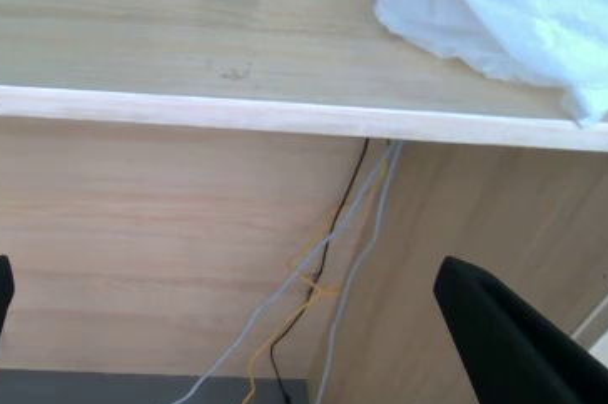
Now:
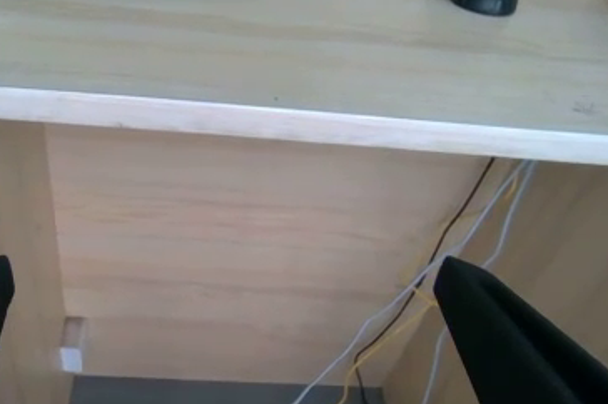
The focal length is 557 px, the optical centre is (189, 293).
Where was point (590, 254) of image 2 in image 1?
[441, 236]
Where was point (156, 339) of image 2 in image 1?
[68, 331]
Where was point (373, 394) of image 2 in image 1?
[294, 386]
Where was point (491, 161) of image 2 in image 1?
[367, 142]
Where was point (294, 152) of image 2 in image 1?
[168, 141]
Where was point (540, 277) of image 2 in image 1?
[408, 262]
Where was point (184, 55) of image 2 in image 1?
out of view
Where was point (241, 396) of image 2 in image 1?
[160, 388]
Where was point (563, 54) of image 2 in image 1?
[267, 24]
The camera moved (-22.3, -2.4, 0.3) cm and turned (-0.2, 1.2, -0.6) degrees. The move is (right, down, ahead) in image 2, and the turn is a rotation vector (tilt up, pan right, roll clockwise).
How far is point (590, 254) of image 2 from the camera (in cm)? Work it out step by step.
In image 1: (441, 236)
Lens distortion: small
Corrected for the turn = (441, 236) rotated by (0.2, -1.2, 0.6) degrees = (428, 237)
Disparity in x = 428 - 590 = -162 px
Pixels from centre = 428 - 189 = 239 px
Depth = (focal length * move right - pixels from centre * move ahead) / disparity = (557 * (-22.3) - 239 * 0.3) / (-162) = (-12421.1 - 71.7) / (-162) = -12492.8 / (-162) = 77.1 cm
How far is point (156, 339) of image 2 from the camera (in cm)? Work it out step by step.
In image 1: (68, 331)
Lens distortion: small
Corrected for the turn = (68, 331) rotated by (0.2, -1.2, 0.6) degrees = (55, 328)
Disparity in x = 55 - 156 = -101 px
Pixels from centre = 55 - 189 = -134 px
Depth = (focal length * move right - pixels from centre * move ahead) / disparity = (557 * (-22.3) - (-134) * 0.3) / (-101) = (-12421.1 - (-40.2)) / (-101) = -12380.9 / (-101) = 122.6 cm
